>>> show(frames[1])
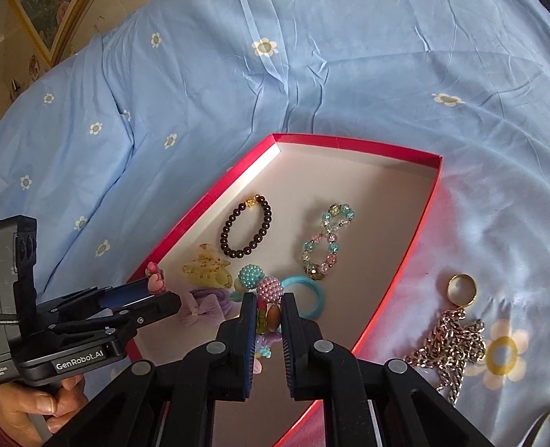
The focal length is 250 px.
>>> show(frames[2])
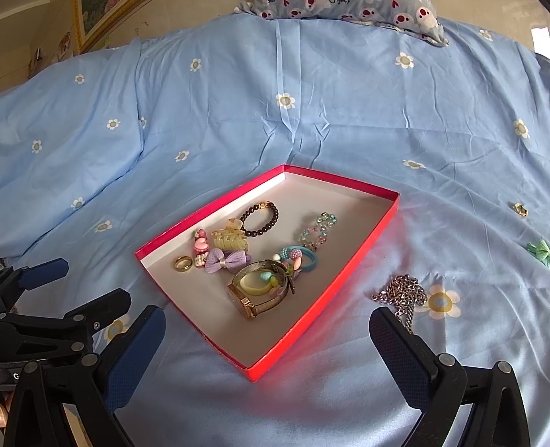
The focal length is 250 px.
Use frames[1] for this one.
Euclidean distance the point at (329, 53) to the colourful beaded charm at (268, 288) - 16.4 inches.
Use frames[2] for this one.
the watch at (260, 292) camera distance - 8.9 inches.
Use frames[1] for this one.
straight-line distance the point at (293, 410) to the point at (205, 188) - 11.0 inches.
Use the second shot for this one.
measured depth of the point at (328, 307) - 7.9 inches.
